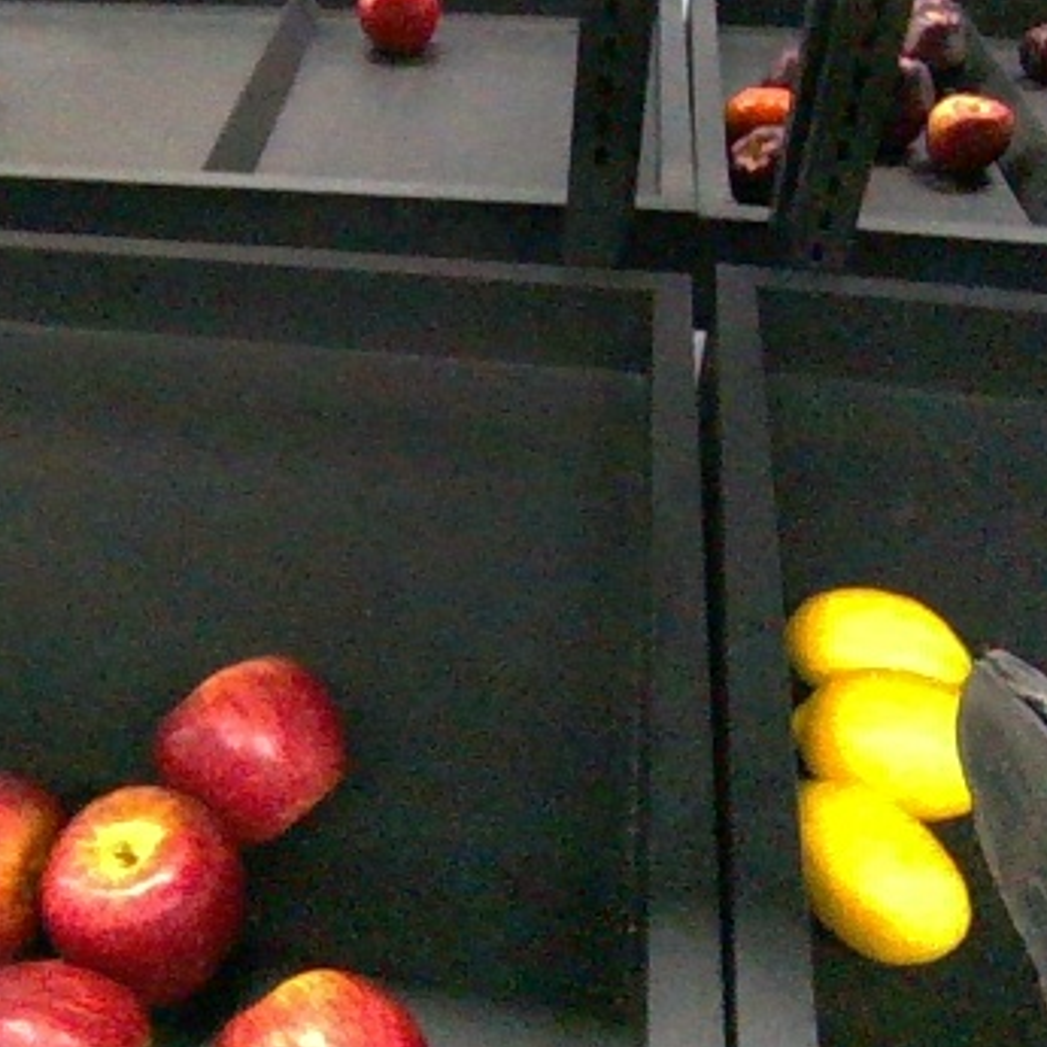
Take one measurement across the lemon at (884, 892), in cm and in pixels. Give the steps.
True size ≈ 6.6 cm
Edges: (884, 799), (884, 963)
Apparent size = 963 − 799 = 164 px
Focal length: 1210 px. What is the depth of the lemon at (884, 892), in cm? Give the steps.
Distance = focal length × true size ÷ apparent size = 1210 × 6.6 ÷ 164 = 48.7 cm
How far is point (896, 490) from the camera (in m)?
0.765
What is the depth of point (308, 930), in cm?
51.1
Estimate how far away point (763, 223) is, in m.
0.932
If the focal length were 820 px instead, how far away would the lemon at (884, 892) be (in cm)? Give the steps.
Distance = focal length × true size ÷ apparent size = 820 × 6.6 ÷ 164 = 33.0 cm
